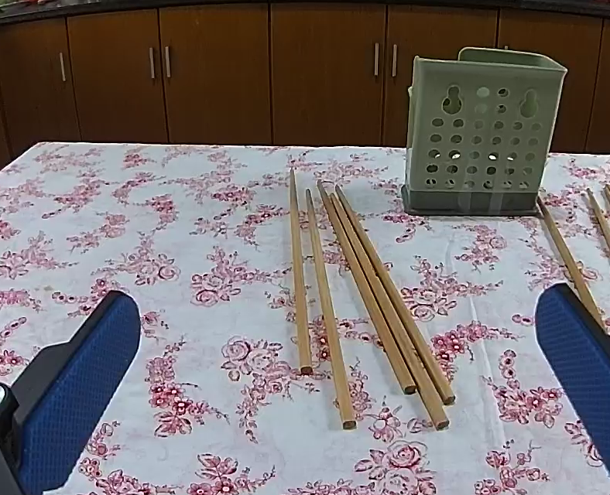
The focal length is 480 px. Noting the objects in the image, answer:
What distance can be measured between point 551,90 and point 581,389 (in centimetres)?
34.3

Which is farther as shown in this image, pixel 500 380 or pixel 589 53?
pixel 589 53

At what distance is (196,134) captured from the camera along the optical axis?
1645 mm

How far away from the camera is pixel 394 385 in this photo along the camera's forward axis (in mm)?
266

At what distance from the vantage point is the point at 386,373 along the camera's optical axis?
0.274m

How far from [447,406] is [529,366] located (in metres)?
0.063

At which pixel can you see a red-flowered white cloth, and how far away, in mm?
(184, 241), 396 mm

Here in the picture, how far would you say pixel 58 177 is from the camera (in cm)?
49.4

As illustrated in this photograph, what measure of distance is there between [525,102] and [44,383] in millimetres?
396

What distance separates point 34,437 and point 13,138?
2060 millimetres

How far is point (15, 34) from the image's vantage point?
1.454 metres

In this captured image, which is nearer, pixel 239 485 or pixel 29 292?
pixel 239 485

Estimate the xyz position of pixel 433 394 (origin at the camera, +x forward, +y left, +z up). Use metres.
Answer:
(0.252, -0.069, -0.084)

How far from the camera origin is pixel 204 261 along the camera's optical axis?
372mm

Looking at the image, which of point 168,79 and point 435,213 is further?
point 168,79

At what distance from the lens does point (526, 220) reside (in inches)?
16.20

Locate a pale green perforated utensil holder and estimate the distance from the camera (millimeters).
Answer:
(478,132), 381 millimeters

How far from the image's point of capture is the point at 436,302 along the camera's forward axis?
32.7cm

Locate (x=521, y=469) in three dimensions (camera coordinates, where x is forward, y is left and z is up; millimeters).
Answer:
(209, -106, -119)
